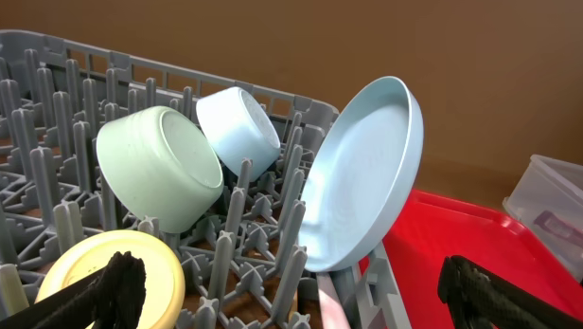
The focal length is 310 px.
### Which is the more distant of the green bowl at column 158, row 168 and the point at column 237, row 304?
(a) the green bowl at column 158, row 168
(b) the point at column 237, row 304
b

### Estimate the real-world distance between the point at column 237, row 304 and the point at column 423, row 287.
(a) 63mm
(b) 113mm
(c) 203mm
c

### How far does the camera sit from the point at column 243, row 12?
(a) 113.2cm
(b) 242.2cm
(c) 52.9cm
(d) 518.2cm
c

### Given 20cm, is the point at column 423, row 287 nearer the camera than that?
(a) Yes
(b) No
b

